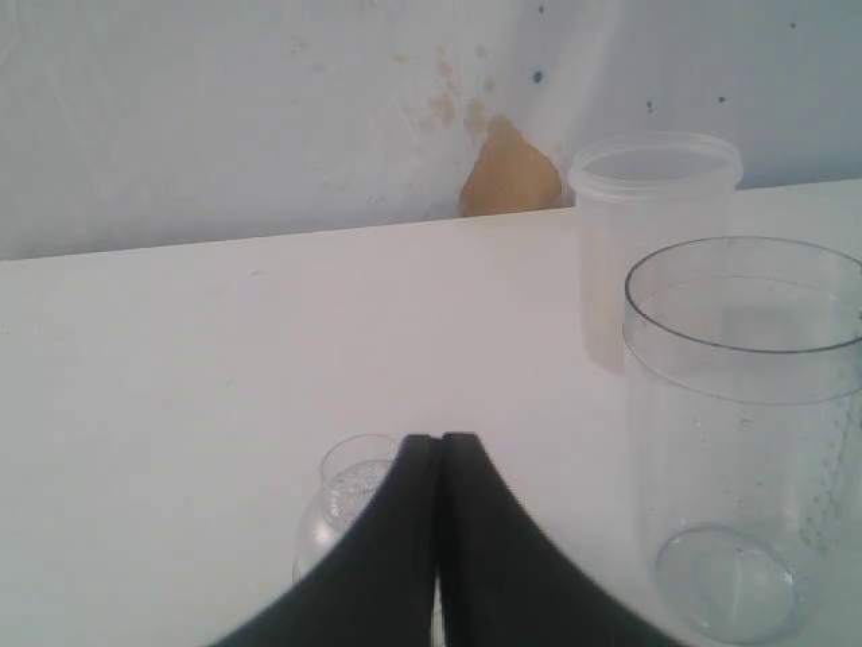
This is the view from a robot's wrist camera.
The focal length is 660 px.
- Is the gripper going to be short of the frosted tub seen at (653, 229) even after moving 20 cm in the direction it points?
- yes
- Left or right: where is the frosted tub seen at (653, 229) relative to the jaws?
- right
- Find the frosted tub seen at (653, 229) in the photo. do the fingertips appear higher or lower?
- lower
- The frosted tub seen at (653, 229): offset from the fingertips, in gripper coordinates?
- right 12.8 cm, down 2.8 cm, forward 27.1 cm
